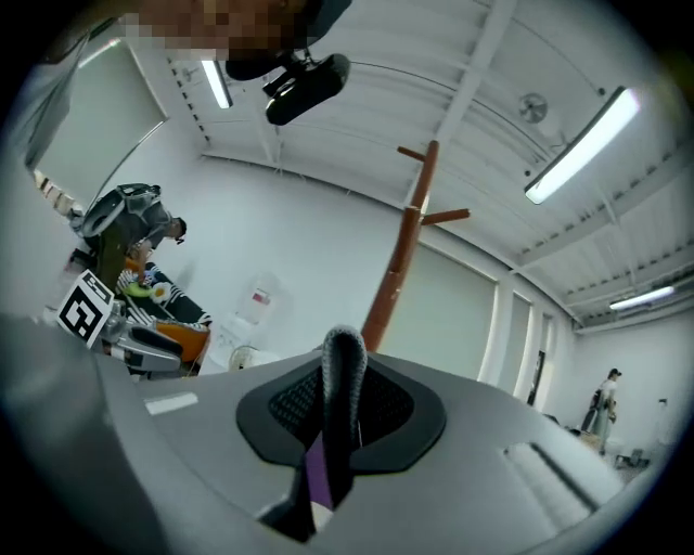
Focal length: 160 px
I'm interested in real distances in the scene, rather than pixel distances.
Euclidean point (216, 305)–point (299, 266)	1.0 m
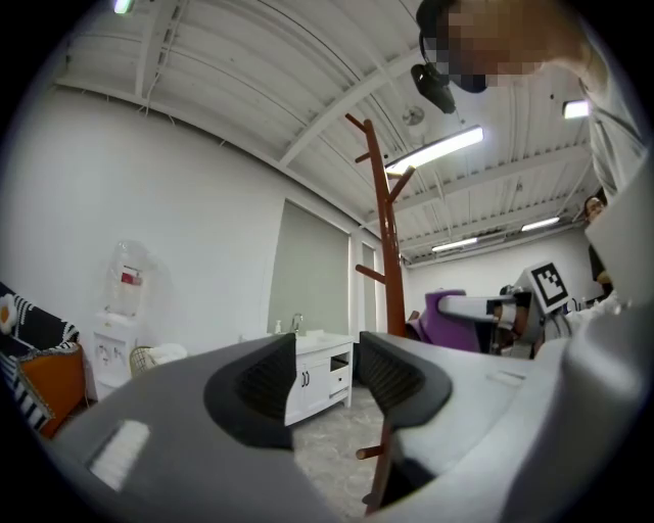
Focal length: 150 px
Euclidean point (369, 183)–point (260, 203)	1.5 m
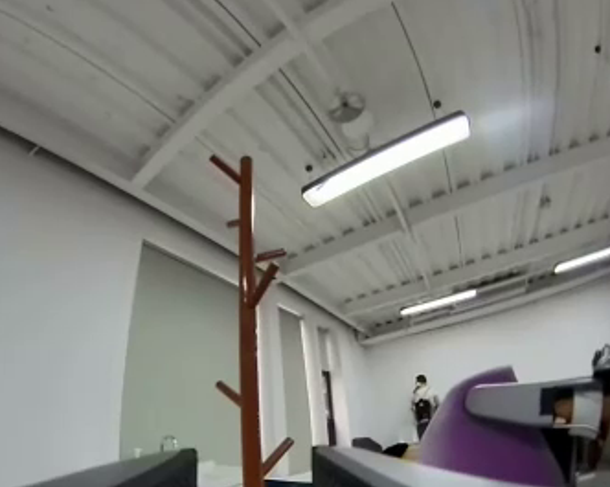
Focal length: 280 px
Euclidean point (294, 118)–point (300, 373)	2.7 m
